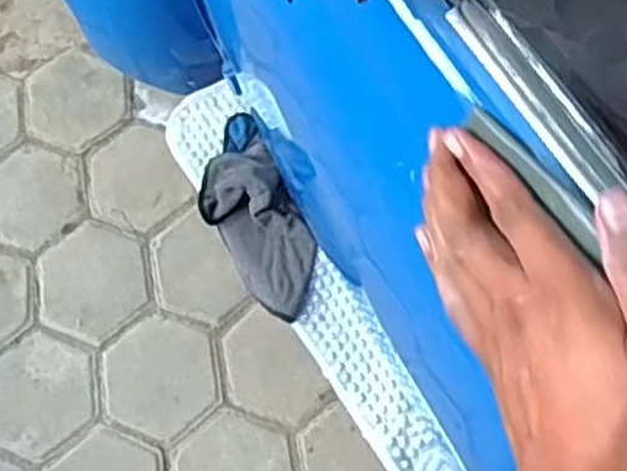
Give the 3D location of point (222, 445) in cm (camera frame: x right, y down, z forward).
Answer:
(-14.8, 33.7, 126.3)

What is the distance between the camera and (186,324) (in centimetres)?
130.7

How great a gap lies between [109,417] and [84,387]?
0.214 ft

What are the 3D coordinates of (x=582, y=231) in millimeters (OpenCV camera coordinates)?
(137, -2, 413)

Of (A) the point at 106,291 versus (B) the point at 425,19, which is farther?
(A) the point at 106,291

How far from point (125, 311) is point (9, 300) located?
0.653ft

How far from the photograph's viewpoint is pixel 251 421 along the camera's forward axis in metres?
1.27

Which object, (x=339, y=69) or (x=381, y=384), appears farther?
(x=381, y=384)

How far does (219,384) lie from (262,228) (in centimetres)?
30.8

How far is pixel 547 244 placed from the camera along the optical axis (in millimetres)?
412

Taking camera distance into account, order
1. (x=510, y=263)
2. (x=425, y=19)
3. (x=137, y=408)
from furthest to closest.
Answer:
(x=137, y=408) > (x=425, y=19) > (x=510, y=263)

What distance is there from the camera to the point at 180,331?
1305mm

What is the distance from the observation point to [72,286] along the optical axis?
1327 millimetres

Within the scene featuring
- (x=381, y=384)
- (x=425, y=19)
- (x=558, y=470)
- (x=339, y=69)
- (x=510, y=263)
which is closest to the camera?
(x=558, y=470)

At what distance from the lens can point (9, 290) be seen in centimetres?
131.5

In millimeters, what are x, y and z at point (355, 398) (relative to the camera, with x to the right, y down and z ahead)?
(56, 223, 1088)

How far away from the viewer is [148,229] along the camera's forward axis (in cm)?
135.4

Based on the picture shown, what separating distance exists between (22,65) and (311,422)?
820mm

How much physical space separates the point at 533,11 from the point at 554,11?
16 millimetres

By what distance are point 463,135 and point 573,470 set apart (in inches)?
7.29

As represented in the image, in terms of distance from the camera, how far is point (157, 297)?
1.32 metres

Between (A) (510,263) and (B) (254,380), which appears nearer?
(A) (510,263)

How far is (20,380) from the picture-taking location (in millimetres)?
1284
